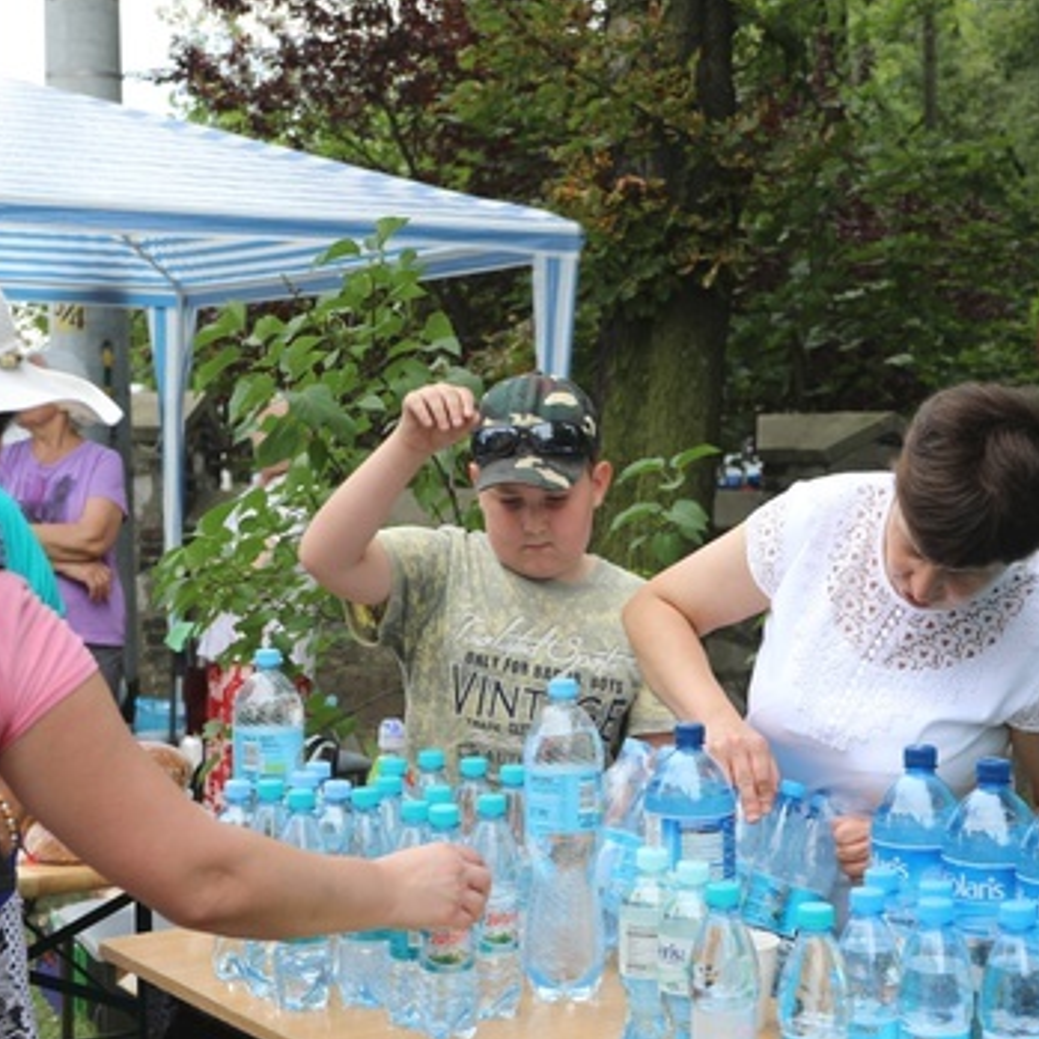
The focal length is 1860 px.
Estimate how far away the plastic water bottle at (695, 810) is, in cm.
248.6
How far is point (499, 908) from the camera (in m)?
2.523
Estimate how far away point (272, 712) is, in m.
3.682
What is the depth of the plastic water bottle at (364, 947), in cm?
256.6
